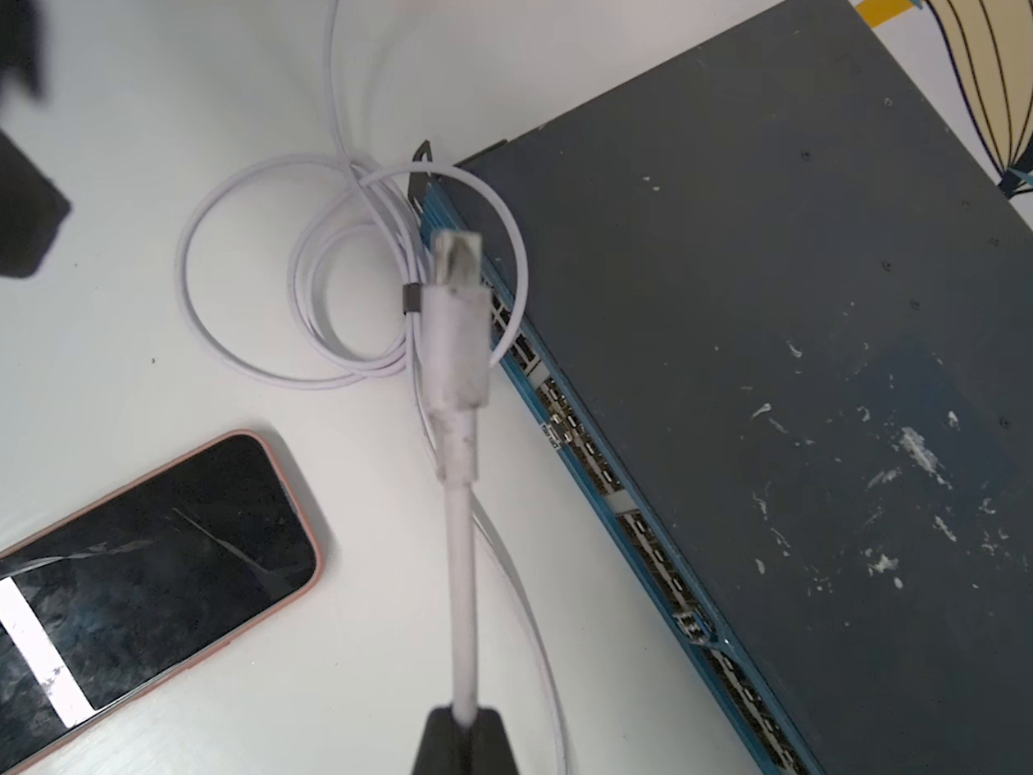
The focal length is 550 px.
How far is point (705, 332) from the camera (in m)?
0.259
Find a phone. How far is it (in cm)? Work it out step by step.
Pixel: (121, 594)
Endpoints: (59, 523), (147, 687)
Span in pixels = sqrt((147 - 59)^2 + (687 - 523)^2) = 186 px
Real span: about 7.2 cm
Depth = focal length * real span / span in pixels = 550 * 7.2 / 186 = 21.3 cm
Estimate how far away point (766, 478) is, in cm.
24.6
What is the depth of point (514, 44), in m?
0.335
